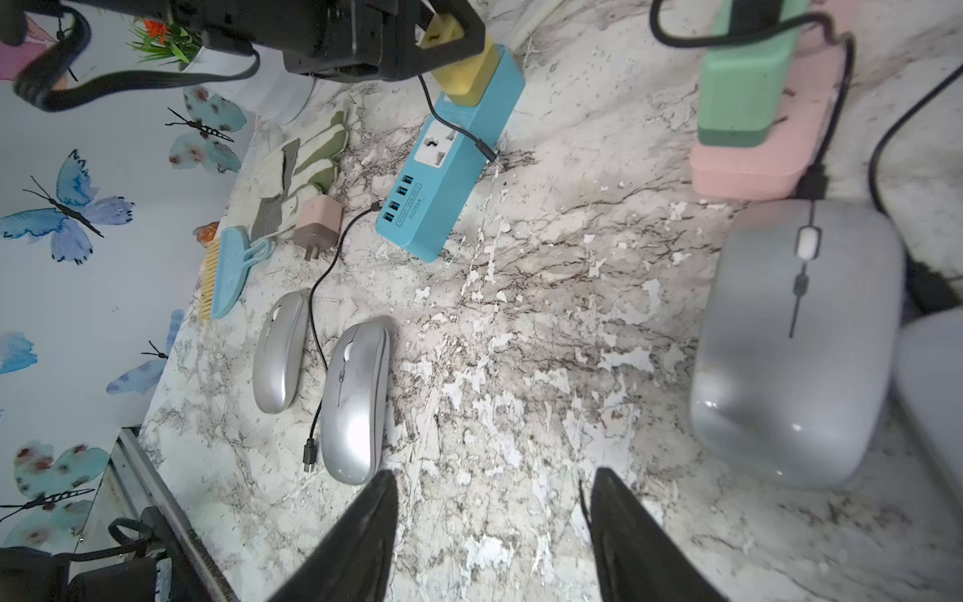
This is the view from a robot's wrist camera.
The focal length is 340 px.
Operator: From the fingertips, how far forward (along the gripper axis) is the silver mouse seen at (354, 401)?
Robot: About 121 millimetres, forward only.
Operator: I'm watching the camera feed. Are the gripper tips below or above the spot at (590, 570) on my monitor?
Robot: The gripper tips appear above the spot at (590, 570) in the picture.
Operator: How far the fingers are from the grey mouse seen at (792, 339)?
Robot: That's about 129 millimetres.
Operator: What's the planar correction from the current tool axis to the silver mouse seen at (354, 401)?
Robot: Go 94 millimetres left and 80 millimetres down.
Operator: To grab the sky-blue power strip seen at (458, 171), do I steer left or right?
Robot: Pretty sure it's left.
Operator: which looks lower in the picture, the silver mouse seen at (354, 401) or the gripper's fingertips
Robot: The gripper's fingertips are lower in the picture.
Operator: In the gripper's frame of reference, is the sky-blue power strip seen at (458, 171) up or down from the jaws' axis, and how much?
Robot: 56 millimetres up in the wrist view.
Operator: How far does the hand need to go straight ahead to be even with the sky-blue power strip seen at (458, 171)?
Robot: Close to 197 millimetres.
